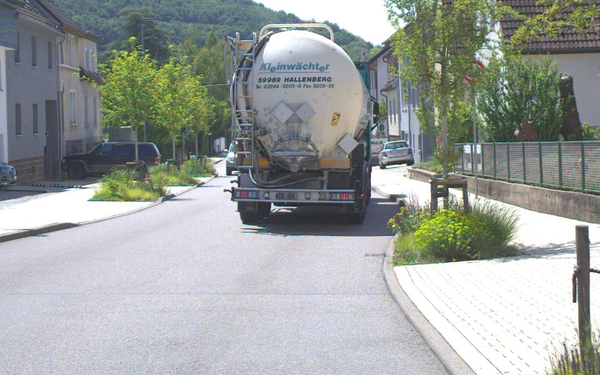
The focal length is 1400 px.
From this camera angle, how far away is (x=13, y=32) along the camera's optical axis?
49.9 m

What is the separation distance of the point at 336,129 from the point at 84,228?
5537 millimetres

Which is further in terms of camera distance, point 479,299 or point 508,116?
point 508,116

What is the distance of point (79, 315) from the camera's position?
13448 mm

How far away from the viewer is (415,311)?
13.6m

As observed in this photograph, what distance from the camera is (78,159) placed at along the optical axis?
65.2m

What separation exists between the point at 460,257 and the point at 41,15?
40.7 m

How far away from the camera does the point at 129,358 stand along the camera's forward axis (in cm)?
1052

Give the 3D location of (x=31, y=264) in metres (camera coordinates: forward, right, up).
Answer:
(19.28, -3.70, -1.05)

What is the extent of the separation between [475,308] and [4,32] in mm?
37593

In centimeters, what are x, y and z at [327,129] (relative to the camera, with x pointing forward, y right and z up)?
(2572, 51, 106)

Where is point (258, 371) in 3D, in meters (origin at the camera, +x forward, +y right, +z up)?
(9.83, -0.29, -1.28)

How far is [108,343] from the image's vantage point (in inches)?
449

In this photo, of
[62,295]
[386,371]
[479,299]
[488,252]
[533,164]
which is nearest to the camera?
[386,371]

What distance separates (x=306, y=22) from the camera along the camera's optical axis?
26.3 meters

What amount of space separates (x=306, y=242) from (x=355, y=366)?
1330 centimetres

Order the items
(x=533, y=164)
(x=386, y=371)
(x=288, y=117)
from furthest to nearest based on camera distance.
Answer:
(x=533, y=164) → (x=288, y=117) → (x=386, y=371)

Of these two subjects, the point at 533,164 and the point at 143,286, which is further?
the point at 533,164

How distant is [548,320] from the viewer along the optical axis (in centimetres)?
1196

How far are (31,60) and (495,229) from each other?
130ft

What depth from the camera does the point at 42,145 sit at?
57.4 m

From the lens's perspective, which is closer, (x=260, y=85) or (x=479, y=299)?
(x=479, y=299)

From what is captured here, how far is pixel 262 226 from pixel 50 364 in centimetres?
1693
